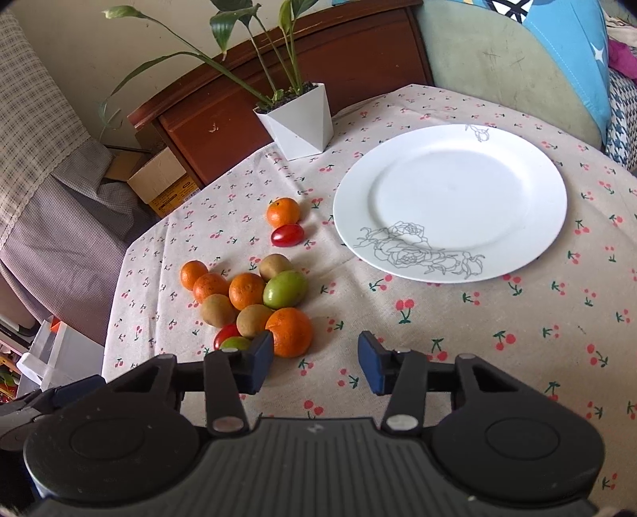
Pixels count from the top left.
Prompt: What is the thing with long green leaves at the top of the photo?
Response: It is a potted plant.

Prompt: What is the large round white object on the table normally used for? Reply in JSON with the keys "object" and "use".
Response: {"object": "plate", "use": "serving or holding food"}

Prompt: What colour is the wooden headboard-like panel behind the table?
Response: It is reddish brown.

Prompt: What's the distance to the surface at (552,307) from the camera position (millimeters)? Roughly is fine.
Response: The depth is 141 mm.

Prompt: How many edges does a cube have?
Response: A cube has 12 edges.

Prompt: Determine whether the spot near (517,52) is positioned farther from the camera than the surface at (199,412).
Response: Yes

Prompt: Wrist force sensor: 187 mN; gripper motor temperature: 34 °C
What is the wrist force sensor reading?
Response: 187 mN

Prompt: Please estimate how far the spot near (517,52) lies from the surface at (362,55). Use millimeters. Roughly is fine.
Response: About 240 mm apart.

